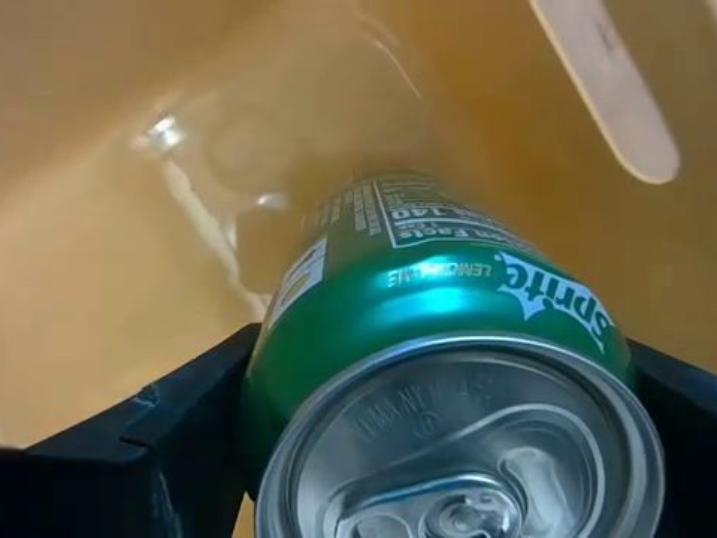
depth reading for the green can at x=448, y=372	6 cm
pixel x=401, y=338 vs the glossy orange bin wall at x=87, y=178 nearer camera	pixel x=401, y=338
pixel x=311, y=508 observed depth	7 cm
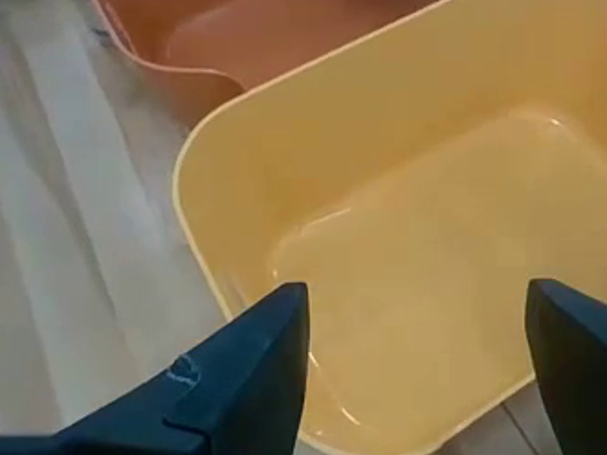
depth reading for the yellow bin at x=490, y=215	37 cm
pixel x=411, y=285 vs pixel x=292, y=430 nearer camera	pixel x=292, y=430
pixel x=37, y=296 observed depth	40 cm
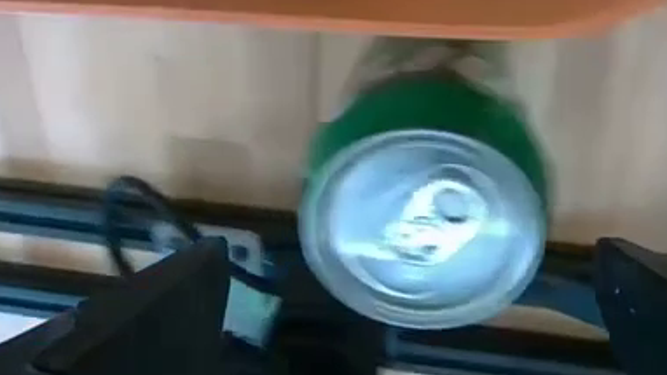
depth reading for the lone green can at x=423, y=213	13 cm
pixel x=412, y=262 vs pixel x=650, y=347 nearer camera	pixel x=650, y=347
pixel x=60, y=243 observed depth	31 cm
